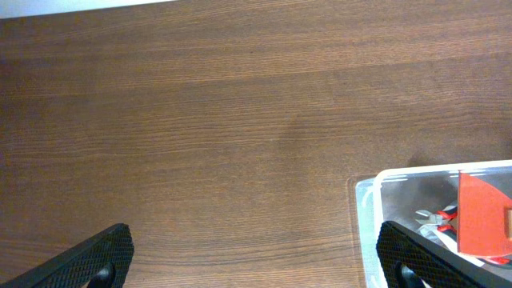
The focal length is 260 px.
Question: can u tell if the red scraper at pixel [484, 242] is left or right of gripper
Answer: Right.

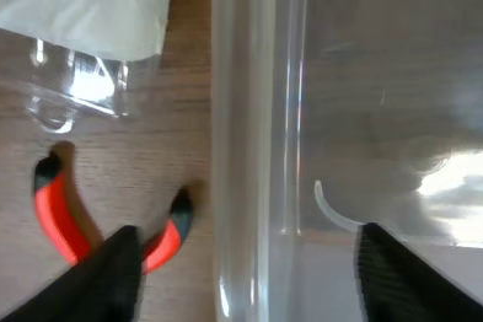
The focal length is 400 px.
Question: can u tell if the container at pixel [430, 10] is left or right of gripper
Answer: Right.

